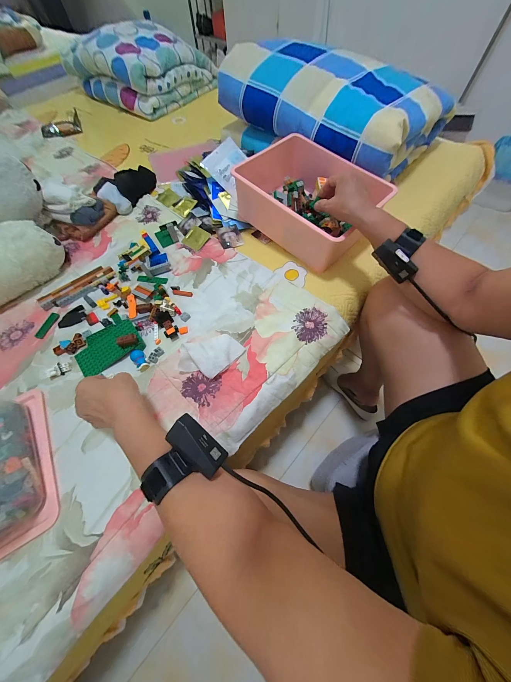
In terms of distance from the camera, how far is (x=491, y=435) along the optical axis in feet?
0.682

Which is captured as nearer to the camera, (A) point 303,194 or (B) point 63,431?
(B) point 63,431

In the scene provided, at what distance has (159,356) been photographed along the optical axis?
1.467 ft

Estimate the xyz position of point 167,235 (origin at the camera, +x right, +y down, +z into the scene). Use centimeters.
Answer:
(-23.4, -28.0, 60.6)

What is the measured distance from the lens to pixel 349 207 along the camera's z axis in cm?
39.9

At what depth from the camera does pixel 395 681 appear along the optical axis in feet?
0.404

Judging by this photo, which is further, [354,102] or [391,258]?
[354,102]

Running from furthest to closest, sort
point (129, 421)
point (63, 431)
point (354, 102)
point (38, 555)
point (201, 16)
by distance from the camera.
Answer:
point (201, 16) > point (354, 102) > point (63, 431) > point (38, 555) > point (129, 421)

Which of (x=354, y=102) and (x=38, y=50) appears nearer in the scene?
(x=354, y=102)

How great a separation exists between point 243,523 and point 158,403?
245mm

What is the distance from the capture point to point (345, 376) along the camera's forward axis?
806 mm

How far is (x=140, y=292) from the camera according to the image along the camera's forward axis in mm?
526

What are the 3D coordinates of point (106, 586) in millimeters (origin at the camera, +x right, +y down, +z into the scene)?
(-200, 330, 307)

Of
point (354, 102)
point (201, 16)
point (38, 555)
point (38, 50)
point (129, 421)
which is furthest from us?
point (201, 16)

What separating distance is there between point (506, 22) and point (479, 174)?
1.072 meters

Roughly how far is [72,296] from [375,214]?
0.659 meters

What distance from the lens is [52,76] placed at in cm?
124.2

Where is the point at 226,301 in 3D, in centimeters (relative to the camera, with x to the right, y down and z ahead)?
(-6.4, -8.6, 50.1)

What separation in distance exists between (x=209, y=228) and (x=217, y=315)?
0.911ft

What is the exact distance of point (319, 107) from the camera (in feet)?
1.887

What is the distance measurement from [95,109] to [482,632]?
1.686 meters

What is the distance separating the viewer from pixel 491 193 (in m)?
1.192

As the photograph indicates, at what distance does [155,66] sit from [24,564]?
4.794 ft
